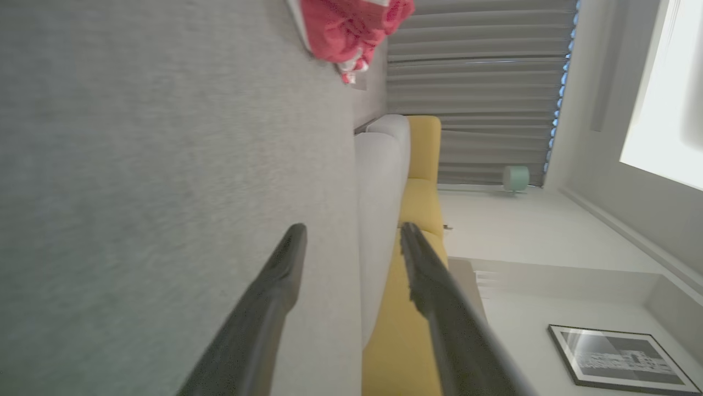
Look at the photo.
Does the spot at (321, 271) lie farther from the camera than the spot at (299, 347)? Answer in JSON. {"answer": true}
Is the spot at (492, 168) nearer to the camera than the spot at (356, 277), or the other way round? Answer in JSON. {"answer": "spot at (356, 277)"}
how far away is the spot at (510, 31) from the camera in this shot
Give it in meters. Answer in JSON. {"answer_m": 2.940}
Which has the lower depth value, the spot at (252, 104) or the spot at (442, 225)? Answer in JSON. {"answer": "spot at (252, 104)"}
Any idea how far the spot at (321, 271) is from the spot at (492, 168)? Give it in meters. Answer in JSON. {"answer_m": 3.839}
